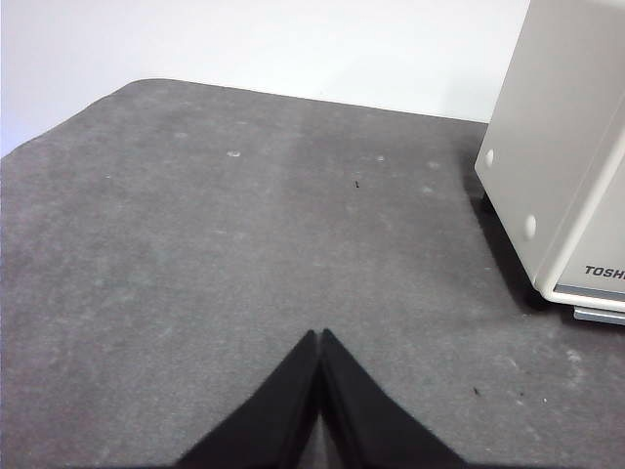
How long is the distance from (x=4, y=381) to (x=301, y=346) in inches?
7.86

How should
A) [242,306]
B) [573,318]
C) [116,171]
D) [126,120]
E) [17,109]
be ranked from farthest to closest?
[17,109], [126,120], [116,171], [573,318], [242,306]

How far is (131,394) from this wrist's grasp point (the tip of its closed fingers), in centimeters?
16.0

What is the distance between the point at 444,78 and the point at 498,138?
0.305 metres

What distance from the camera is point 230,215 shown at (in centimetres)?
39.4

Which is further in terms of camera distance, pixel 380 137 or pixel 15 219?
pixel 380 137

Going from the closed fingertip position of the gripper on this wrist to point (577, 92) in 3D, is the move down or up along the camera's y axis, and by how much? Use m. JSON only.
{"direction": "up", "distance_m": 0.121}

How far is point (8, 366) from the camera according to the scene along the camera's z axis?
0.788 ft

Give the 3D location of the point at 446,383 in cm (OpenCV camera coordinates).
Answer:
(7.6, 8.9, 26.6)

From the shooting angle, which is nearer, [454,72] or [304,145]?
[304,145]

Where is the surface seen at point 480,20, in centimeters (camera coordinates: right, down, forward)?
(22.7, -30.4, 62.9)

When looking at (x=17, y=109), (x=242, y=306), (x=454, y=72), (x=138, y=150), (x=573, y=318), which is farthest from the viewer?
(x=17, y=109)

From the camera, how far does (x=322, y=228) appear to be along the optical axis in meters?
0.395

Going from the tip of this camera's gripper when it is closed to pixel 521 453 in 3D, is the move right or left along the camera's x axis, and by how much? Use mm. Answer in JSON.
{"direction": "right", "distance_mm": 105}

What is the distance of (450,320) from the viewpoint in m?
0.312

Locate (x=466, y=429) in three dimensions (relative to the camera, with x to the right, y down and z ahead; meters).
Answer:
(0.079, 0.105, 0.241)

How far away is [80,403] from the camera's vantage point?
0.227 metres

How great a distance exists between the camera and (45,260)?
31.5cm

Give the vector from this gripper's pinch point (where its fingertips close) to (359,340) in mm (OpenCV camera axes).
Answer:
(25, 38, 163)

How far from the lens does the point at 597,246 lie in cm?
27.9

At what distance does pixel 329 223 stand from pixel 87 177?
0.232 m

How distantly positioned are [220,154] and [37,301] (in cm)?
26.0

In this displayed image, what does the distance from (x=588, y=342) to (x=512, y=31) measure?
1.628ft

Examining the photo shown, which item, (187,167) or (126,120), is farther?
(126,120)

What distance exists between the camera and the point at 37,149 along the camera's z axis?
45.6cm

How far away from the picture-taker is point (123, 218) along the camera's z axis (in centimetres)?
37.0

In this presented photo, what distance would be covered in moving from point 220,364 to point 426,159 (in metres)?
0.394
